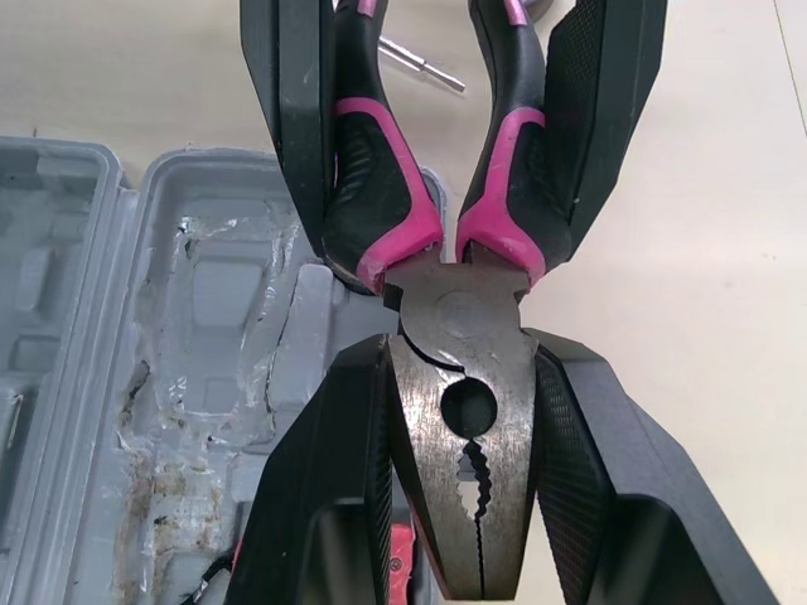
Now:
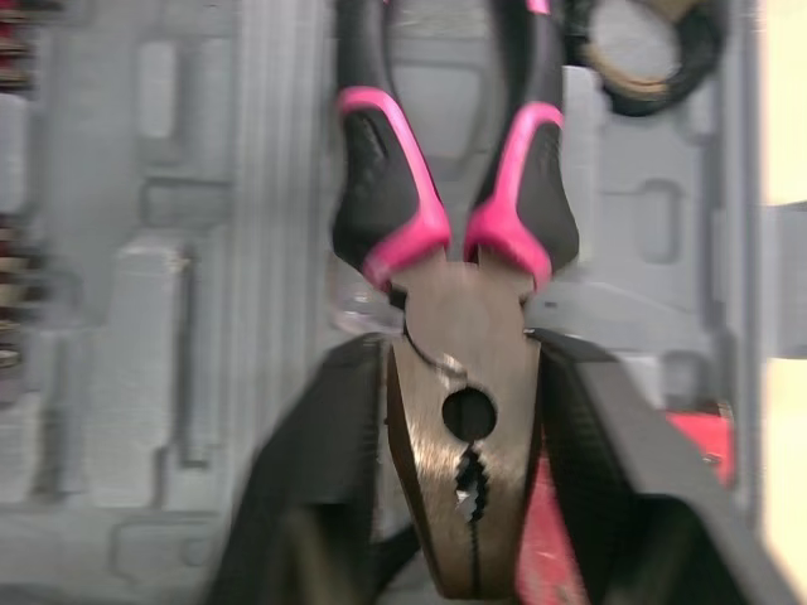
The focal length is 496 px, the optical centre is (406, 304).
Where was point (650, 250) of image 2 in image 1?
hidden
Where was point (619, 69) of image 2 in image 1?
hidden
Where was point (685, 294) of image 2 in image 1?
hidden
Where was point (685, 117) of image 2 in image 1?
hidden
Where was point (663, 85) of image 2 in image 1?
hidden
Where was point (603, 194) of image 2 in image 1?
hidden
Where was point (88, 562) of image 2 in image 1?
out of view
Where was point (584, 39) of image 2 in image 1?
hidden
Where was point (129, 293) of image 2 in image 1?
out of view
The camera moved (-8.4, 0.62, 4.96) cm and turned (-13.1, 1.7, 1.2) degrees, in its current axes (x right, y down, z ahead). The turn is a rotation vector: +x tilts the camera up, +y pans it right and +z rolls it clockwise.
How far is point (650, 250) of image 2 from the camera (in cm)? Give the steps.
Match in image 1: hidden, so can't triangulate
Depth by eye ≈ 14.6 cm
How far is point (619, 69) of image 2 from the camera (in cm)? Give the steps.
Match in image 1: hidden, so can't triangulate
Depth by eye ≈ 13.8 cm
